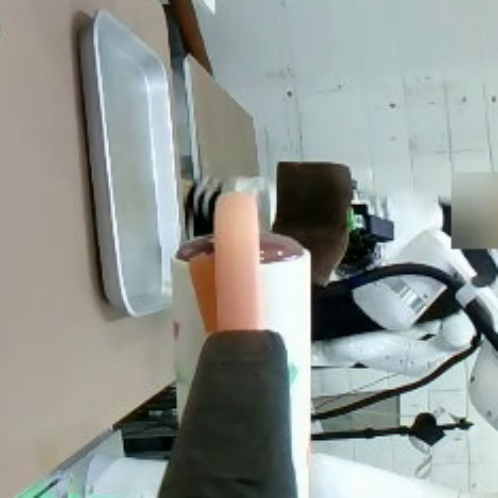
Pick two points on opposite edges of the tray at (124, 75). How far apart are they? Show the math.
True size ≈ 36.8 cm
Edge pixels: (120, 22), (145, 313)
Apparent size = √((145 − 120)² + (313 − 22)²) = 292 px
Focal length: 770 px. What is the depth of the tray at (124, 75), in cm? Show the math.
Distance from the camera = focal length × true size ÷ apparent size = 770 × 36.8 ÷ 292 = 97.0 cm
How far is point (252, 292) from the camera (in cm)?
20.3
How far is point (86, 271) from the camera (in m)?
0.813
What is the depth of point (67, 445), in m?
0.739
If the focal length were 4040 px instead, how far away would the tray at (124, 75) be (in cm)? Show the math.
Distance from the camera = focal length × true size ÷ apparent size = 4040 × 36.8 ÷ 292 = 509.2 cm
